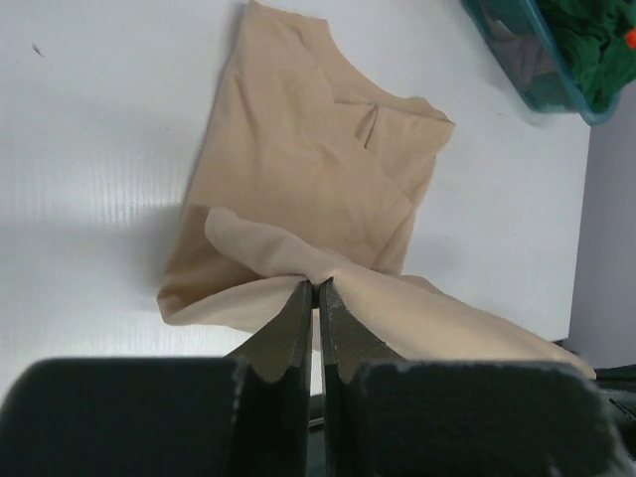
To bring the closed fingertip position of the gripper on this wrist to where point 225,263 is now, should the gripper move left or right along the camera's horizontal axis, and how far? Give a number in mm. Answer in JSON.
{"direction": "left", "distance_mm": 70}

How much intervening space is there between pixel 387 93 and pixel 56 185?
0.993 ft

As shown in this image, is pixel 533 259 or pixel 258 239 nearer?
pixel 258 239

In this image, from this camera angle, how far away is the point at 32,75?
248 mm

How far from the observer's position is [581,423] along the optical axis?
0.029 m

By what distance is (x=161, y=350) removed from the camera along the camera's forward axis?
12.12 inches

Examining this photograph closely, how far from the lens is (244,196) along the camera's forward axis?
0.327 m

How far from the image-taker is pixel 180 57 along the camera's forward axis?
29.5cm

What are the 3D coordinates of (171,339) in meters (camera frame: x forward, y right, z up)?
(0.312, -0.116, -0.078)

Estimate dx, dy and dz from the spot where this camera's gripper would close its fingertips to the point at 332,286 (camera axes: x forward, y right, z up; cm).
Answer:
(-1.5, 0.7, 0.2)

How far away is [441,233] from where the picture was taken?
0.465 meters

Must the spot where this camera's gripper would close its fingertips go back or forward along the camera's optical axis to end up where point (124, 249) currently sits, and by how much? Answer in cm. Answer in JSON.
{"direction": "forward", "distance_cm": 13.8}

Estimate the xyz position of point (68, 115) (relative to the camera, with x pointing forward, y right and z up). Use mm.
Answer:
(261, -167, 85)

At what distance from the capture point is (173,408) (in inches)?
1.21

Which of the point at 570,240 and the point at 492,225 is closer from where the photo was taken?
the point at 492,225

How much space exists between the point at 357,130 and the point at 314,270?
26.0cm

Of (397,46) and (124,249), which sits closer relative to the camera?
(124,249)

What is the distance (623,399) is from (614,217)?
1.869 ft

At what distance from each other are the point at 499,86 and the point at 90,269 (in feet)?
1.745

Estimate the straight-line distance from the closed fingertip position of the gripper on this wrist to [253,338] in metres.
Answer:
0.060

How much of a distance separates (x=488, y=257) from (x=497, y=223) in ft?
0.168

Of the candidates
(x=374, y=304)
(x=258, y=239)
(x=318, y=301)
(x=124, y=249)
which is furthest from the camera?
(x=124, y=249)

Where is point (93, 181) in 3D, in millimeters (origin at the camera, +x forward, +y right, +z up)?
(273, -156, 43)

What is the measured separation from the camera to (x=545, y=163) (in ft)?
1.989

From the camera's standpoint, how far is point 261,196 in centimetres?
33.6

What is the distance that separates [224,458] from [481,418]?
0.020 meters

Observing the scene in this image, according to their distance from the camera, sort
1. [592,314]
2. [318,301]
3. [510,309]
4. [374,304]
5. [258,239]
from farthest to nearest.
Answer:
[592,314], [510,309], [258,239], [374,304], [318,301]
